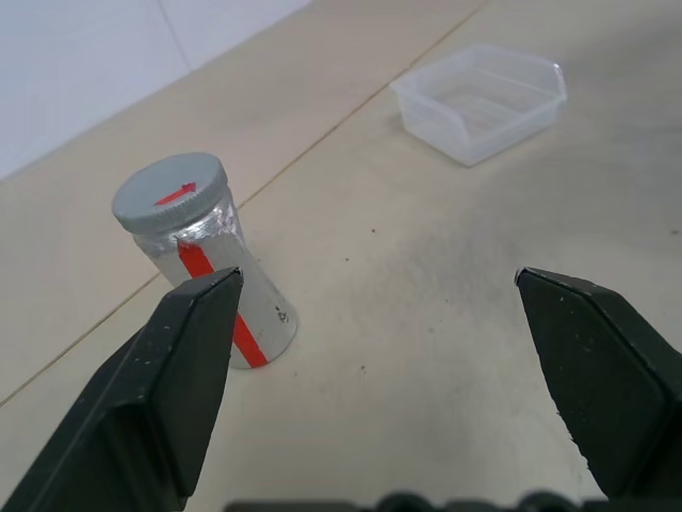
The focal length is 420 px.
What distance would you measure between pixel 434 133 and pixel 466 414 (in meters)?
0.226

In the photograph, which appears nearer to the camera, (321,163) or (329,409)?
(329,409)

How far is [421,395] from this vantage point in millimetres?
199

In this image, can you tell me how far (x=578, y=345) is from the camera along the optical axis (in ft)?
0.259

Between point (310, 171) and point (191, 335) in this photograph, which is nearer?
point (191, 335)

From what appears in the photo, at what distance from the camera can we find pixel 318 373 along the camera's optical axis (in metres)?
0.222

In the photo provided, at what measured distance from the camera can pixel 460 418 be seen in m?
0.186

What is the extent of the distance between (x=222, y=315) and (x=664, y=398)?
0.078m

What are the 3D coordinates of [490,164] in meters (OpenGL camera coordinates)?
(0.113, 0.071, -0.317)

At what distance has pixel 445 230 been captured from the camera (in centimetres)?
27.7

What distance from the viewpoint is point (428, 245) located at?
0.271 m

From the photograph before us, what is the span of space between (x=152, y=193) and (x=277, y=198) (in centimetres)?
18.0

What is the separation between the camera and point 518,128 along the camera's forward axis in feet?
1.034

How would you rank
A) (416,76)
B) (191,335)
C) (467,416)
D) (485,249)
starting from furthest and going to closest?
(416,76), (485,249), (467,416), (191,335)

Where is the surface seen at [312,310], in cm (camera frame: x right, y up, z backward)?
(-1.7, -3.2, -25.4)

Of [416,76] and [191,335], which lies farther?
[416,76]

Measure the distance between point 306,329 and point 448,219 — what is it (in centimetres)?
12.1

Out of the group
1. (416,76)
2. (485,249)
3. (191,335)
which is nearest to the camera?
(191,335)

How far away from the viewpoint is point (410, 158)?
350 millimetres

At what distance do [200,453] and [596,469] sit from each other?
0.071m

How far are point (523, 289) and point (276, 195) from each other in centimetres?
28.0

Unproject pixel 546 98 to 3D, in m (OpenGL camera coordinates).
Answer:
(0.162, 0.127, -0.330)

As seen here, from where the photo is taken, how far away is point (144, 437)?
61 millimetres
